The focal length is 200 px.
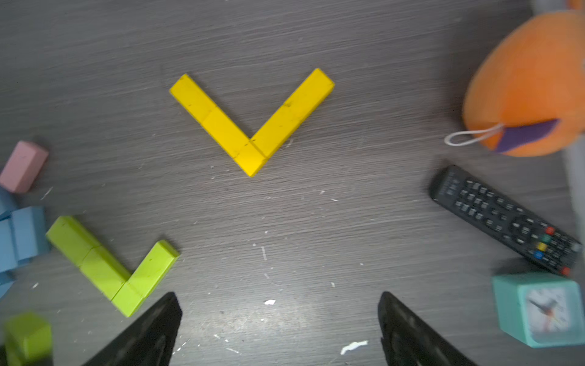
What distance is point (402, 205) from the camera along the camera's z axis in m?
0.253

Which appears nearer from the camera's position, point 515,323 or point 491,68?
point 491,68

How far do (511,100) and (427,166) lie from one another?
89 mm

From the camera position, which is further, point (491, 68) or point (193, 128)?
point (193, 128)

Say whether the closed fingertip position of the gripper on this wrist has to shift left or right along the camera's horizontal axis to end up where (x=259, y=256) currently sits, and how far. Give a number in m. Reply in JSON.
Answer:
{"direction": "left", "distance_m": 0.032}

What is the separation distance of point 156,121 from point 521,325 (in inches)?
19.16

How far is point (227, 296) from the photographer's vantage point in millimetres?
261

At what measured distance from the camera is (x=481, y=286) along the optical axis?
24.1cm

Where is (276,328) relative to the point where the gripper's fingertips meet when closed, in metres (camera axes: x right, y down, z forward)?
(-0.010, 0.116, 0.159)

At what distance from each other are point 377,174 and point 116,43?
0.402 meters

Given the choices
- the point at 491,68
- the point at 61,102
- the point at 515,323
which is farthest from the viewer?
the point at 61,102

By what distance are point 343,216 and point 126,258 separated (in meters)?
0.290

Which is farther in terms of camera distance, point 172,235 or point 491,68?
point 172,235

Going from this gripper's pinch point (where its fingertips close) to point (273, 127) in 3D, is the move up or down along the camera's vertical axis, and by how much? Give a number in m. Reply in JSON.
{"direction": "up", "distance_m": 0.116}

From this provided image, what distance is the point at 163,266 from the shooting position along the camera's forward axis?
0.254m

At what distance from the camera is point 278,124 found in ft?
0.840

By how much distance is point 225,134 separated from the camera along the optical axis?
0.259 meters

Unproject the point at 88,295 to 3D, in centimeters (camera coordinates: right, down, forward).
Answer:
(-26.2, 13.9, 27.4)

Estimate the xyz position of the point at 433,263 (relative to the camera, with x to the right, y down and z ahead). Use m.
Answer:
(0.180, 0.089, 0.246)

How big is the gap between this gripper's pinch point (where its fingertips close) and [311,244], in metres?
0.167

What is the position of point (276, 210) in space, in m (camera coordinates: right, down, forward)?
(-0.009, 0.032, 0.263)

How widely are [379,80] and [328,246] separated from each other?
21.0 centimetres

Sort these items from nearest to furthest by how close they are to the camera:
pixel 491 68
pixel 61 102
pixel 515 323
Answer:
pixel 491 68 < pixel 515 323 < pixel 61 102

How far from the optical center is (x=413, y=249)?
24.9cm

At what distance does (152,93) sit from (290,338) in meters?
0.354

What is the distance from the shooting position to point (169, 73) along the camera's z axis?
28.5 centimetres

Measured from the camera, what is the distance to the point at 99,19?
0.979ft
